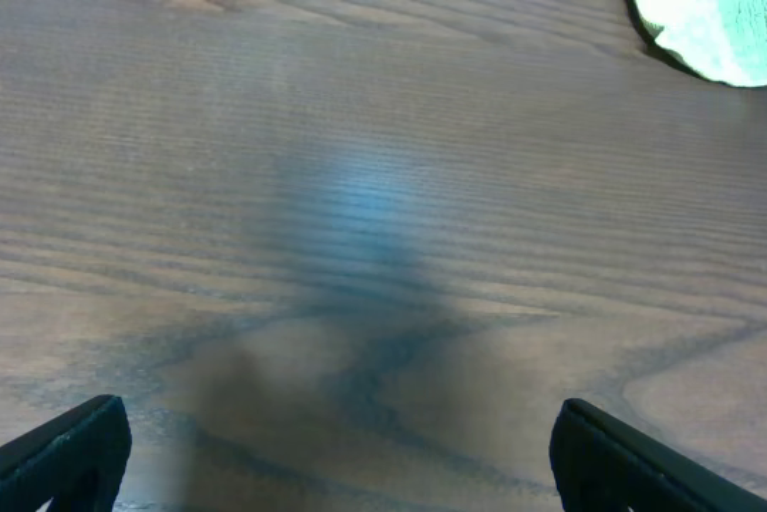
- My fingers need to get to the green cloth at (722, 36). Left or right, up or down, forward or back, by how much each?
- Right 26.8 cm / up 7.0 cm / forward 28.2 cm.
